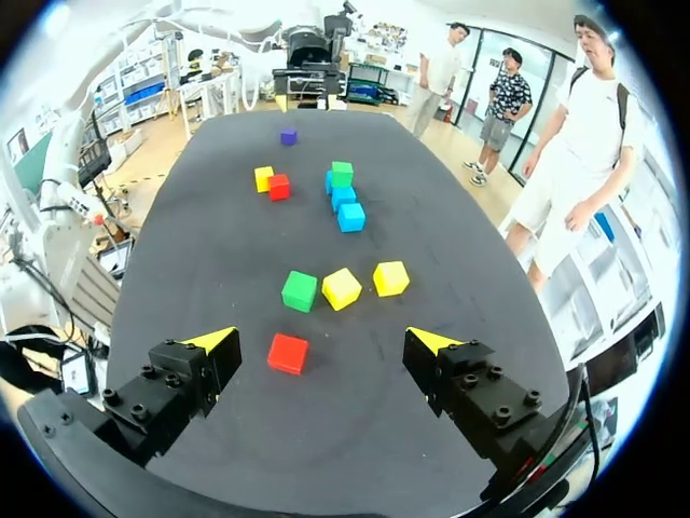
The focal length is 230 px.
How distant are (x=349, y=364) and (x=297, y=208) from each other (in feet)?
0.783

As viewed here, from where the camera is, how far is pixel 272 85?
9.552 ft

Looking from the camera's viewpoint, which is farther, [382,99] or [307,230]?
[382,99]

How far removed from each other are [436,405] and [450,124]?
4599 millimetres

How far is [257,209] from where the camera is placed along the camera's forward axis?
341 millimetres

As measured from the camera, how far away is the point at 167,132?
7.281ft

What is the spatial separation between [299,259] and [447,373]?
24.2 centimetres

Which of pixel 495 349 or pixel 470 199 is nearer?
pixel 495 349

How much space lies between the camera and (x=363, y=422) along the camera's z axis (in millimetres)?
174

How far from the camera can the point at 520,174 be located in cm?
239.0

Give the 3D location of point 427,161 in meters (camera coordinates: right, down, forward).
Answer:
(0.250, -0.234, 0.519)

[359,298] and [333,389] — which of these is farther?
[359,298]

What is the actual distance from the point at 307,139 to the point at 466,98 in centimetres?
466.9

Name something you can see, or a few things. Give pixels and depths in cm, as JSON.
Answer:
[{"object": "red cube", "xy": [288, 352], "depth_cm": 18.7}]

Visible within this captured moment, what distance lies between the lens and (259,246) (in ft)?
0.973

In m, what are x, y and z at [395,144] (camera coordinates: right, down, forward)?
(0.177, -0.296, 0.562)

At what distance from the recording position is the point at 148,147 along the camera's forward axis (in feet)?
6.466

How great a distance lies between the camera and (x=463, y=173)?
208.1cm
